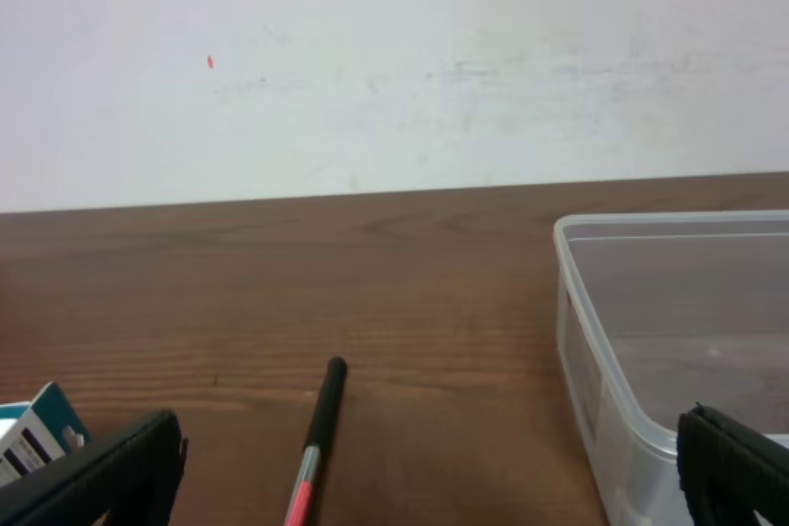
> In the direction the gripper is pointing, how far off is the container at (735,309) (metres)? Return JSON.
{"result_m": 0.227}
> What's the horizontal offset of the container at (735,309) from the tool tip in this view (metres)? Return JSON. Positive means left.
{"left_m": -0.215}
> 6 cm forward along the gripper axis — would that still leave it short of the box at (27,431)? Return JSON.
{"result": true}
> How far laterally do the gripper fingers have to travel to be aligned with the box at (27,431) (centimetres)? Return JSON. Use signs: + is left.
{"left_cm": 19.2}
